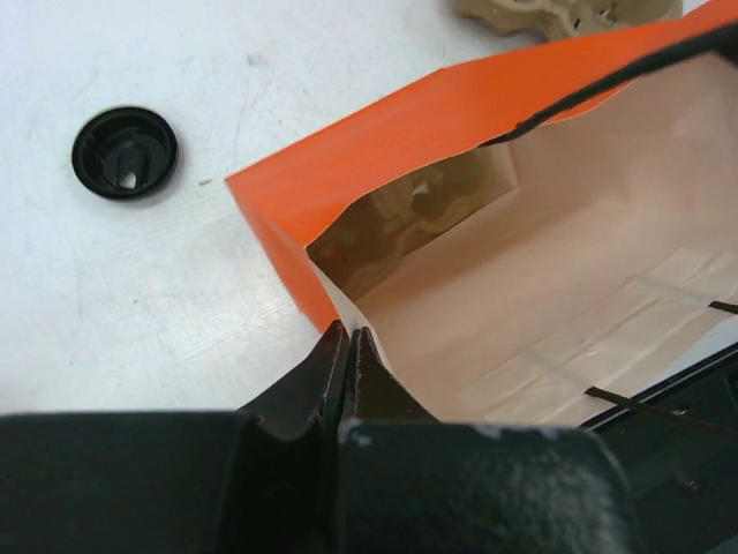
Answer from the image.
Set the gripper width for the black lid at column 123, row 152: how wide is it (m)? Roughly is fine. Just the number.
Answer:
0.09
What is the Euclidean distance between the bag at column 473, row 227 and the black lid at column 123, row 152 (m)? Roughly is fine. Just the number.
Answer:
0.32
